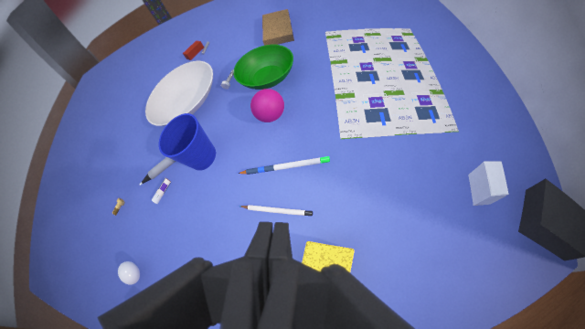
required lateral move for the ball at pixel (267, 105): left
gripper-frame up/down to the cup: up by 0.036 m
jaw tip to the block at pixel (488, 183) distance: 0.297 m
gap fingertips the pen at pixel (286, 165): 0.243 m
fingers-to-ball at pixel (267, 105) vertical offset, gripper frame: up by 0.085 m
